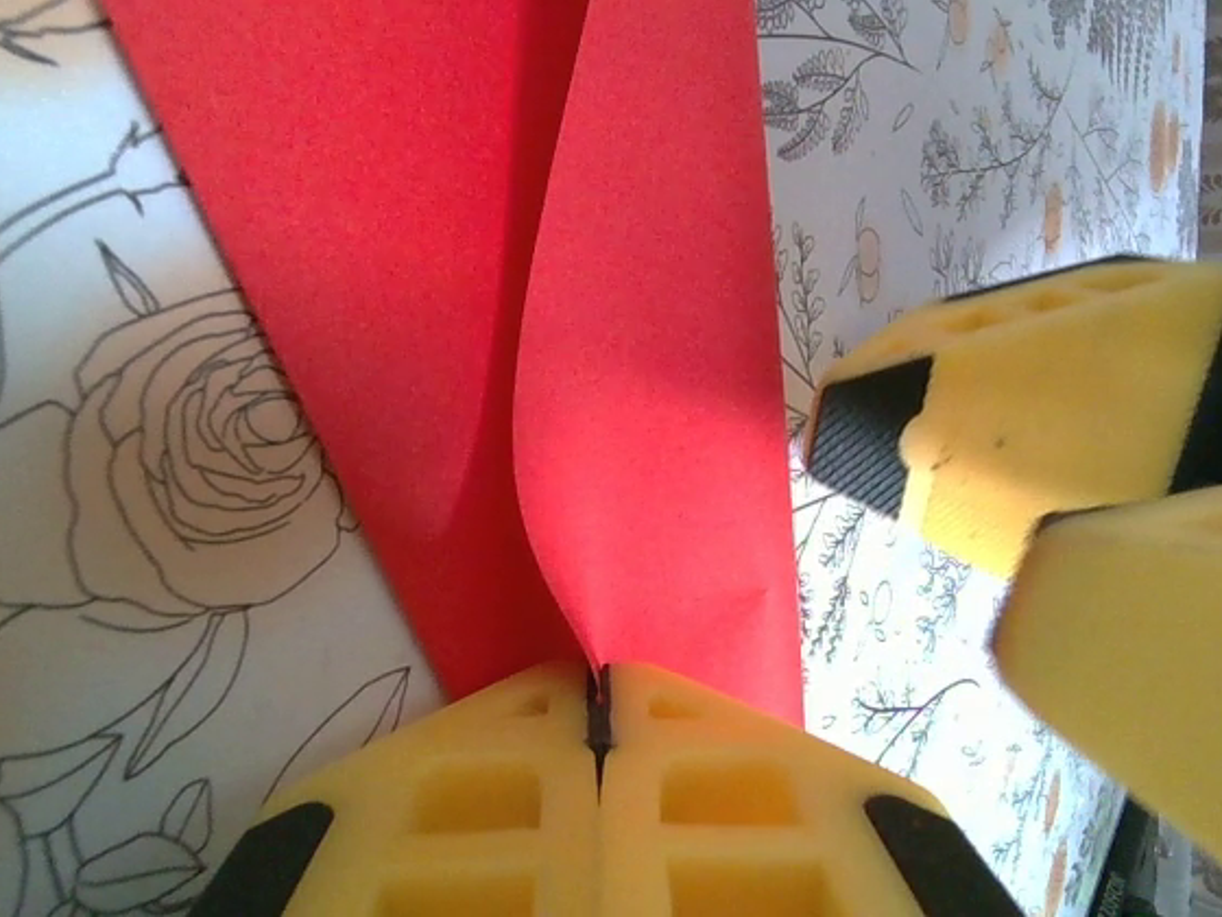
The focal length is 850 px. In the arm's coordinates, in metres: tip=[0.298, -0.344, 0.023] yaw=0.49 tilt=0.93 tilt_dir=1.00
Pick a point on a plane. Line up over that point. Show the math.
Plane: pixel (529, 304)
Where the gripper would land: (597, 705)
Error right in the image ≈ -0.007 m
Error up in the image ≈ 0.044 m
Image right, in the arm's axes = (cos(yaw), sin(yaw)) = (cos(0.49), sin(0.49)) = (0.882, 0.471)
Image up, in the arm's axes = (-sin(yaw), cos(yaw)) = (-0.471, 0.882)
Move = error right * image right + error up * image up = -0.007 * (0.882, 0.471) + 0.044 * (-0.471, 0.882) = (-0.027, 0.036) m
New position = tip + move = (0.298, -0.344) + (-0.027, 0.036) = (0.271, -0.308) m
Length of the move = sqrt((-0.027)^2 + 0.036^2) = 0.045 m
Already lined up (within 0.02 m)? 0.045 >= 0.02, so no
